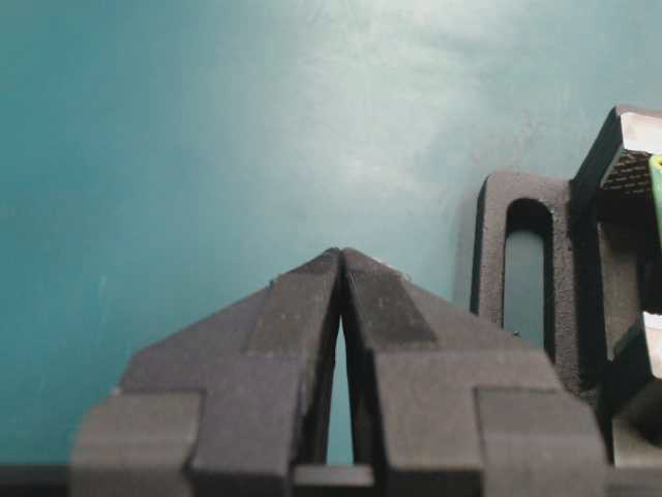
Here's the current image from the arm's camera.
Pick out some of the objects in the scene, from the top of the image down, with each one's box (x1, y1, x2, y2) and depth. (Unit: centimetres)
1. green object: [0, 0, 662, 463]; 25.6 cm
2. green object: [649, 154, 662, 243]; 19.1 cm

